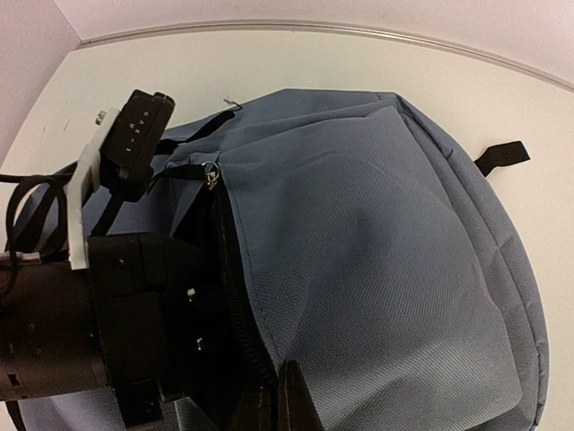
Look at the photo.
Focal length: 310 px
Along the camera's viewing axis, the spot at pixel <352, 136> is 19.3 cm out.
As the crow flies, the spot at pixel <455, 323> to the spot at pixel <343, 222> is 7.5 cm.
The spot at pixel <78, 13> and the spot at pixel <455, 323> differ in depth, and the closer of them is the spot at pixel <455, 323>.
Between the spot at pixel <343, 222> and the spot at pixel <534, 183>, the lens is nearest to the spot at pixel <343, 222>.
The spot at pixel <149, 68> lies at roughly 39.8 cm from the camera.
Judging by eye, the spot at pixel <421, 369> is 11.5 cm from the camera.
